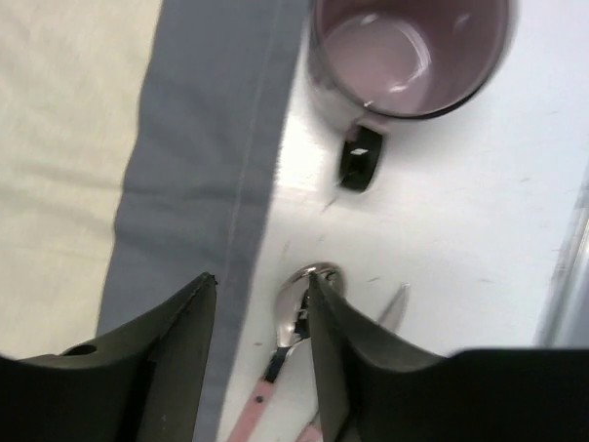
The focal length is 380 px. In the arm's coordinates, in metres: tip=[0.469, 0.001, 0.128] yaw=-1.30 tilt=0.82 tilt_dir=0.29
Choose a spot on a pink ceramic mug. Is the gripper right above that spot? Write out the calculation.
Pink ceramic mug: pixel (388, 59)
Spot straight below the gripper: (270, 253)
Error right in the picture ≈ 0.075 m
Error up in the picture ≈ 0.127 m
Picture right, in the arm's axes = (cos(yaw), sin(yaw)) = (cos(-1.30), sin(-1.30)) = (0.267, -0.964)
Picture up, in the arm's axes = (-sin(yaw), cos(yaw)) = (0.964, 0.267)
Move = error right · picture right + error up · picture up = 0.075 · (0.267, -0.964) + 0.127 · (0.964, 0.267) = (0.142, -0.038) m
Target = tip + move = (0.469, 0.001) + (0.142, -0.038) = (0.611, -0.037) m
Length of the move = √(0.142² + (-0.038)²) = 0.147 m
Lined up (within 0.02 m)? 0.147 ≥ 0.02, so no
